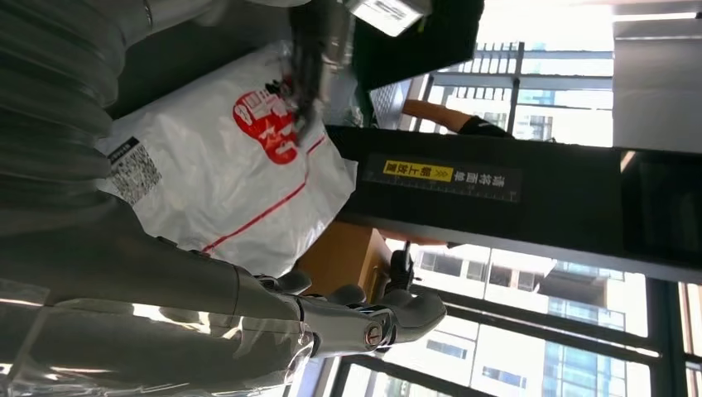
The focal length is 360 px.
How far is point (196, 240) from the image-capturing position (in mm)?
294

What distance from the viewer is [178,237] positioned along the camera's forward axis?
28.3 centimetres

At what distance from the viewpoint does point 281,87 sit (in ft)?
1.074

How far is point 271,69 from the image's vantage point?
324mm

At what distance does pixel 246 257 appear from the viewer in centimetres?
31.5

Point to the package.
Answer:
(223,165)

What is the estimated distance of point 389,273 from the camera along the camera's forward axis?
28.26 inches
